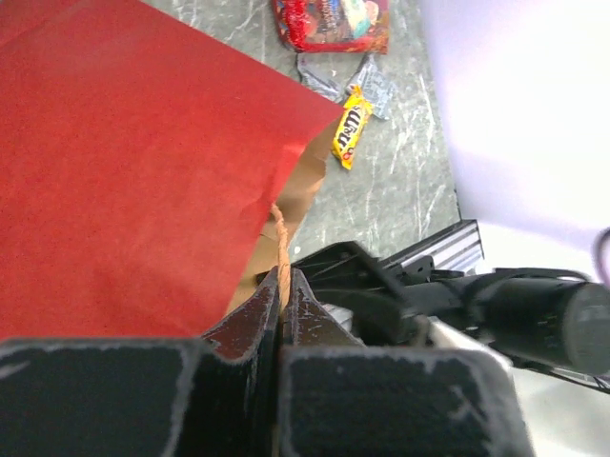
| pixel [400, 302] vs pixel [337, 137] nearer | pixel [400, 302] |
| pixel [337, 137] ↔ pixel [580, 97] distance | 42.6 cm |
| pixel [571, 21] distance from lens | 59.9 cm |
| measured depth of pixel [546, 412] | 98.4 cm |
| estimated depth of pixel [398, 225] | 67.2 cm |
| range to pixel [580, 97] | 61.9 cm |
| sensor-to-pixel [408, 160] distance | 69.5 cm |
